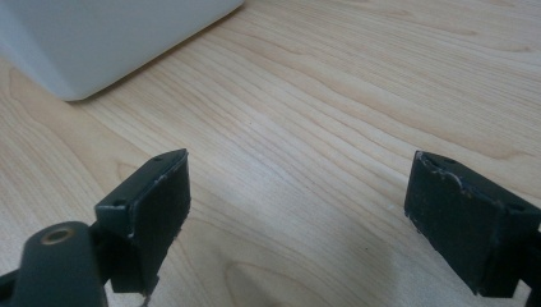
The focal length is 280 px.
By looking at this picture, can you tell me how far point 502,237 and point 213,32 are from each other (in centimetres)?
20.4

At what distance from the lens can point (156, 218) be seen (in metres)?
0.071

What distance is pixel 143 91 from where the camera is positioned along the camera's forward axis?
169 mm

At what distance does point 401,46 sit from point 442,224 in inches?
5.98

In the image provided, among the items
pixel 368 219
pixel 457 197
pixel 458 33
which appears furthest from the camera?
pixel 458 33

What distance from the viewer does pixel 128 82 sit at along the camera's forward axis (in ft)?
0.571

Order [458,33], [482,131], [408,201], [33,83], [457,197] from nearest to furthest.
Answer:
[457,197], [408,201], [482,131], [33,83], [458,33]

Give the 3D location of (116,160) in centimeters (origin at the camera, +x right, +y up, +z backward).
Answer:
(-7.7, -0.4, -13.8)

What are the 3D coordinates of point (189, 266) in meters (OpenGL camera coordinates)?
(-0.031, -0.044, -0.107)

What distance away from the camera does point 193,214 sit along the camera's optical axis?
0.120 m

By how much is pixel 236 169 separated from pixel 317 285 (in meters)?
0.062

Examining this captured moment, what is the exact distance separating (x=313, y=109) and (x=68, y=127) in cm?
13.6

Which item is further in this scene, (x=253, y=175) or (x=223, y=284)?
(x=253, y=175)

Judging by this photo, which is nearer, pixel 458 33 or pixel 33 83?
pixel 33 83

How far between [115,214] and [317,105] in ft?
0.397

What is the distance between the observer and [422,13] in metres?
0.215

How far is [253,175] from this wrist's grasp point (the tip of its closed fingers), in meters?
0.025

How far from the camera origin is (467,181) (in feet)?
0.231

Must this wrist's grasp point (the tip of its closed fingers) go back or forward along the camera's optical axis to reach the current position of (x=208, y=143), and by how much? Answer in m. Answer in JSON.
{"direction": "forward", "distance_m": 0.031}

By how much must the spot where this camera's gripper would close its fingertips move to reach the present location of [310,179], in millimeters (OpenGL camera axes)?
(10, -6, -16)

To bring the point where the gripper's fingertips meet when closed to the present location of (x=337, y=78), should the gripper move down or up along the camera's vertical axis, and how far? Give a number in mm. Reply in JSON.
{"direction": "up", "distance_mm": 52}

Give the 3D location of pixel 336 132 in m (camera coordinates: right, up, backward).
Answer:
(0.035, 0.011, -0.145)

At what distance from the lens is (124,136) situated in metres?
0.148

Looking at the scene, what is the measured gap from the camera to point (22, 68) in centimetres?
15.2

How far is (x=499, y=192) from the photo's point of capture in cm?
6.6

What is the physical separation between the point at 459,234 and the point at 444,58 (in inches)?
6.00

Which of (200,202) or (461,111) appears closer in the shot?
(200,202)
